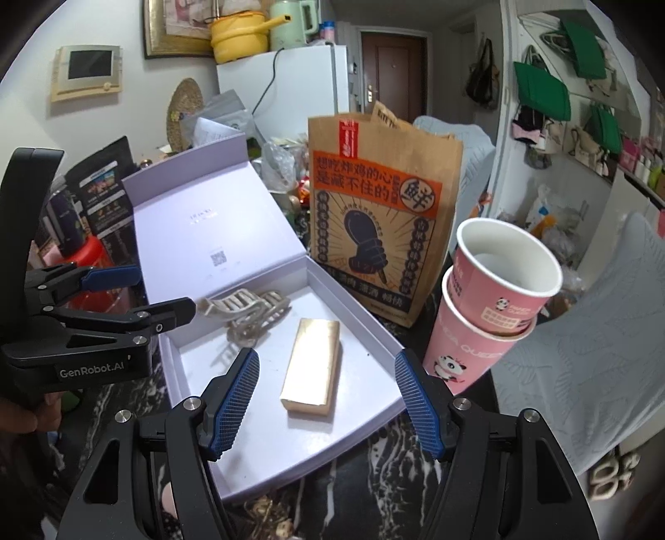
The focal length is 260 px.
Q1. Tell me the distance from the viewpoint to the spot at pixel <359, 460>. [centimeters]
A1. 20.3 centimeters

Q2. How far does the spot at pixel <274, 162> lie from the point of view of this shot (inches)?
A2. 17.6 inches

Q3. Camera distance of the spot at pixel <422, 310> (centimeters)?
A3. 33.6 centimeters

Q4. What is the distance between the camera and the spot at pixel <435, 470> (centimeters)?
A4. 18.4 centimeters

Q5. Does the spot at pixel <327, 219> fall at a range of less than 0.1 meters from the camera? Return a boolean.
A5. false

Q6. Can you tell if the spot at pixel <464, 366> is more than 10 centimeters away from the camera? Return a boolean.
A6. true

